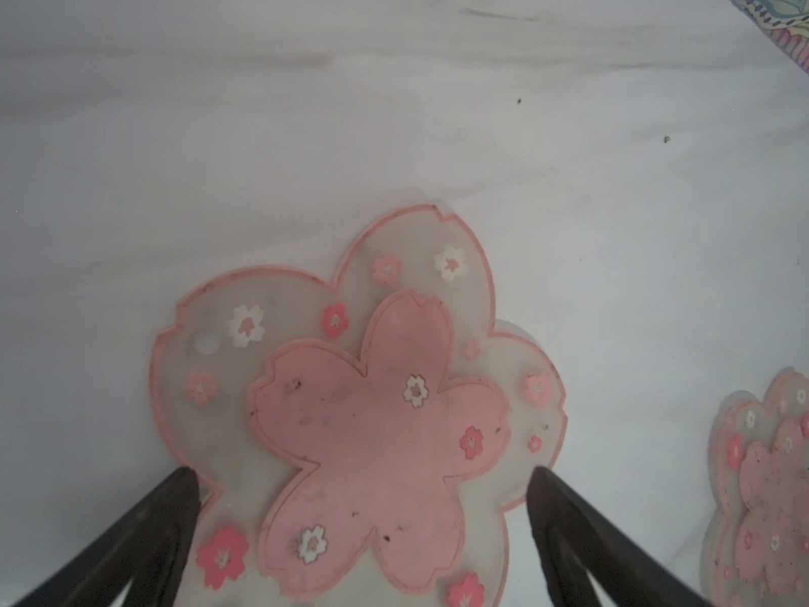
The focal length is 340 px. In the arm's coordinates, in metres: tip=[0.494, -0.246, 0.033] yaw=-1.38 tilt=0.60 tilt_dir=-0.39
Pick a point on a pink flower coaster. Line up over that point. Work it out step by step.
Pink flower coaster: at (754, 464)
Spot straight below the gripper: (339, 462)
Offset right in the picture: about 0.257 m
Offset up in the picture: about -0.041 m
Picture right, in the arm's axes = (cos(yaw), sin(yaw)) = (cos(-1.38), sin(-1.38)) = (0.190, -0.982)
Picture up, in the arm's axes = (-sin(yaw), cos(yaw)) = (0.982, 0.190)
Move = offset right * picture right + offset up * picture up = 0.257 * (0.190, -0.982) + (-0.041) * (0.982, 0.190) = (0.009, -0.260) m
New position = tip + move = (0.494, -0.246) + (0.009, -0.260) = (0.503, -0.506) m
Distance to move = sqrt(0.009^2 + (-0.260)^2) = 0.260 m
Lined up already (within 0.02 m)? 0.260 >= 0.02, so no
